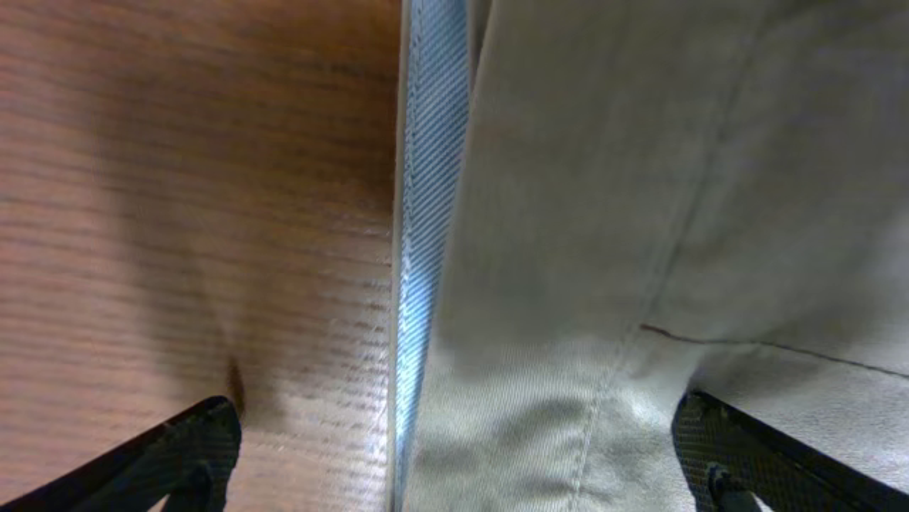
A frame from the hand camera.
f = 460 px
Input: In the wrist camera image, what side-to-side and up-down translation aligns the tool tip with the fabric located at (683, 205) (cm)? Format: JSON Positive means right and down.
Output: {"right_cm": 4.3, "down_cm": -4.3}
